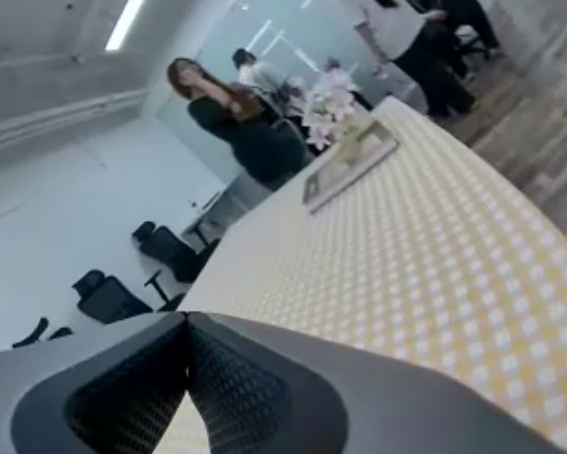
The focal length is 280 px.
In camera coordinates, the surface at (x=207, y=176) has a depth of 396 cm.
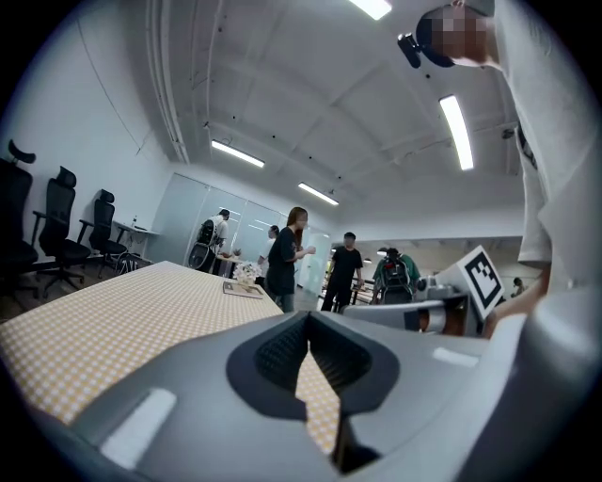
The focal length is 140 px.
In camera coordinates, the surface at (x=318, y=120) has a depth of 229 cm.
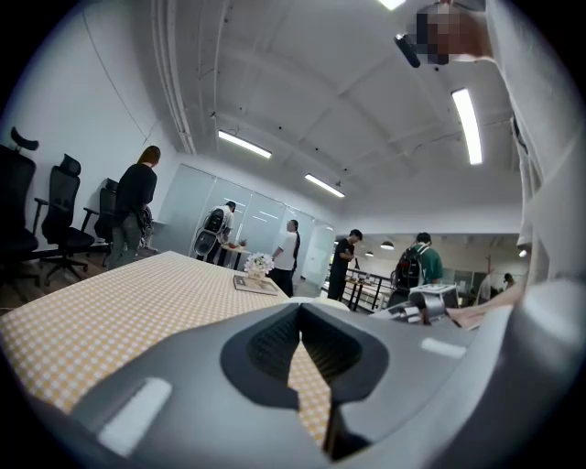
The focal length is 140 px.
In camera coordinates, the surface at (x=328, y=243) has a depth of 507 cm.
